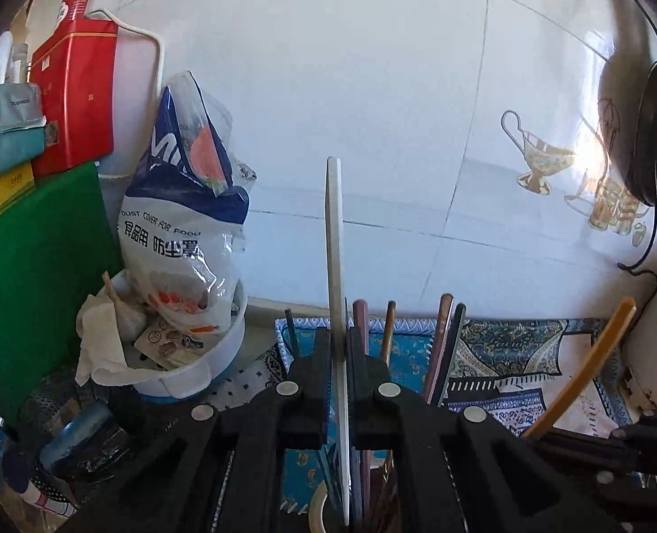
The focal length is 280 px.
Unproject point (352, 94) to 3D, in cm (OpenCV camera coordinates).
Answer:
(2.0, -15.9, 21.7)

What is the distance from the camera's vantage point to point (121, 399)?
0.577ft

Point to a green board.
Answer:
[40, 283]

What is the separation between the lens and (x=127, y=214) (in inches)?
7.72

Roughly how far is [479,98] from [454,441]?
0.276m

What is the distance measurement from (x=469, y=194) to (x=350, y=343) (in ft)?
0.760

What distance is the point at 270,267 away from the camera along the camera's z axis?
0.332 meters

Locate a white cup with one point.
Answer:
(321, 526)

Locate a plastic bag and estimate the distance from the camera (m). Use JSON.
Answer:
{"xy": [183, 211], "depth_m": 0.186}

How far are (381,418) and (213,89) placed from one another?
0.301m

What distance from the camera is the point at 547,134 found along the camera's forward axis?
20.0cm

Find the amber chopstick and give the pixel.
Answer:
[586, 368]

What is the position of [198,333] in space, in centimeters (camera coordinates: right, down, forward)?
(-12.1, 6.2, 23.0)

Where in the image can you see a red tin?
(75,99)

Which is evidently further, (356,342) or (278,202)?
(278,202)

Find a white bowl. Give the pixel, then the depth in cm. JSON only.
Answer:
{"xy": [192, 372], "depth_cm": 20.0}

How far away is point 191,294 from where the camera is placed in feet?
0.700

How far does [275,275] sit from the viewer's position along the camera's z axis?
0.337 m

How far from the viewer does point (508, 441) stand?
0.163 feet

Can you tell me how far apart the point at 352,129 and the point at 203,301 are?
0.675 ft

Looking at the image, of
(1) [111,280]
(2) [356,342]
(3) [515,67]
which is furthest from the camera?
(1) [111,280]

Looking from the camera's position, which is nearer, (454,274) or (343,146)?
(343,146)

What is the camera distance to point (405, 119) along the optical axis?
0.224m
